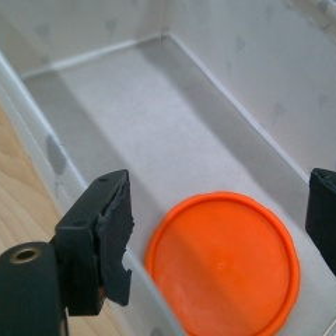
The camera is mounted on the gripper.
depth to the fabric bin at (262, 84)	14.8 in
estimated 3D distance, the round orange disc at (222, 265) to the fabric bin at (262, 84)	8.9 in
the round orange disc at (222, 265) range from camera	12.2 in
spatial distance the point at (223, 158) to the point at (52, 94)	9.2 in
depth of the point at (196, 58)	18.1 in
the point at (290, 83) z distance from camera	13.5 in
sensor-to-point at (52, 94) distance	15.8 in
